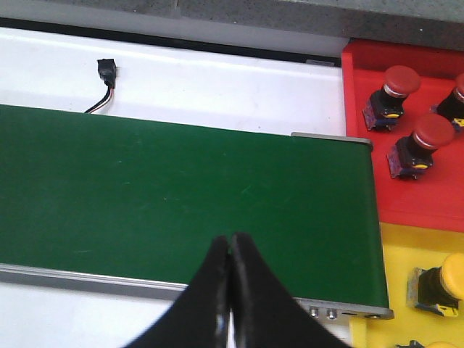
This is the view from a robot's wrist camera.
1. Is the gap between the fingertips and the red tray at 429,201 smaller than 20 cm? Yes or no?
no
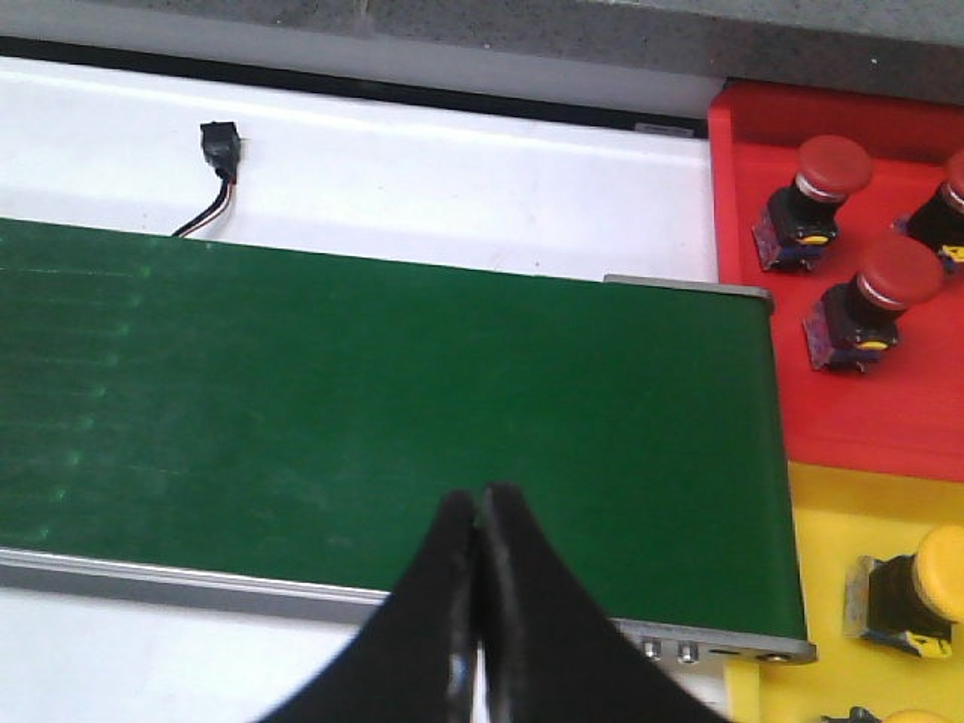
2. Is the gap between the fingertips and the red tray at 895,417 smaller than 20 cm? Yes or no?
no
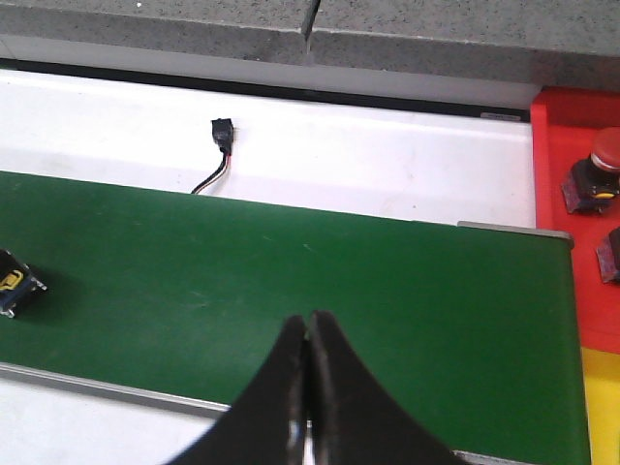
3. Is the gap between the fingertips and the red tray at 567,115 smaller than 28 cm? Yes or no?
no
